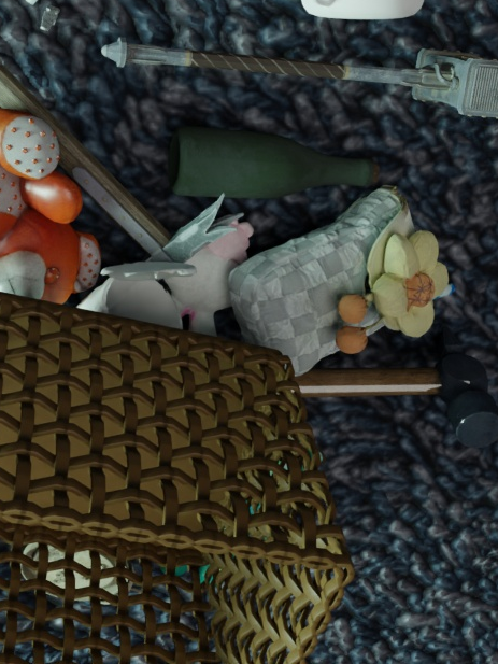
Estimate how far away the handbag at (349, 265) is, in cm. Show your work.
Endpoints: (242, 338), (433, 234)
Real span ≈ 17.7 cm
Apparent span = √((433 - 242)² + (338 - 234)²) = 217 px
Focal length ≈ 990 px
Depth = focal length · real span / apparent span = 990 · 17.7 / 217 = 80.8 cm
